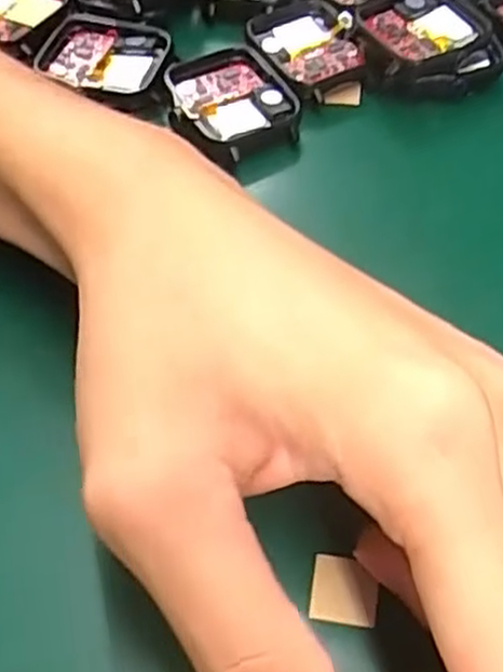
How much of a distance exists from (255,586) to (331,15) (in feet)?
0.749

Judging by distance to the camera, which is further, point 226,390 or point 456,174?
point 456,174

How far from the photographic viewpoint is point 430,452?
130 millimetres

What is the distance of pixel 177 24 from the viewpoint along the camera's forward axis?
0.963 ft

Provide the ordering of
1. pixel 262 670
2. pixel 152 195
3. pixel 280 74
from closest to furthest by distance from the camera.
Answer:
pixel 262 670 → pixel 152 195 → pixel 280 74

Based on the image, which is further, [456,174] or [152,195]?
[456,174]

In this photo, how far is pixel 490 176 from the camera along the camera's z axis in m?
0.276

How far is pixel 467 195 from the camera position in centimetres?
27.6

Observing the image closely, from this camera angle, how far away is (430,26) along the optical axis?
0.920 ft

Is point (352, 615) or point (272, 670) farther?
point (352, 615)

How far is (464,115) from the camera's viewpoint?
0.280m

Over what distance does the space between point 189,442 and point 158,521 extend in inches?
0.59

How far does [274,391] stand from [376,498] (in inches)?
1.02

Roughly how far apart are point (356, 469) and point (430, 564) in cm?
2.0

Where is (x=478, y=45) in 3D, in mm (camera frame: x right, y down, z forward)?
(80, -102, 271)

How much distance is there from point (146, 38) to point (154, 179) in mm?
126

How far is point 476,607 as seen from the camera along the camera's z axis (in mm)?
132

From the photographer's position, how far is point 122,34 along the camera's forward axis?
0.283 meters

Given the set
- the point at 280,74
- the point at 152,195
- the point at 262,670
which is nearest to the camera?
the point at 262,670

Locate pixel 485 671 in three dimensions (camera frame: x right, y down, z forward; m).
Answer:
(0.040, 0.057, 0.133)

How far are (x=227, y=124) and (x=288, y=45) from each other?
47 mm

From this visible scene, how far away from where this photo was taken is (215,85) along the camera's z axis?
27.2 cm

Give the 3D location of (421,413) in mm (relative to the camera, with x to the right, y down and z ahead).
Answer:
(29, 13, 132)
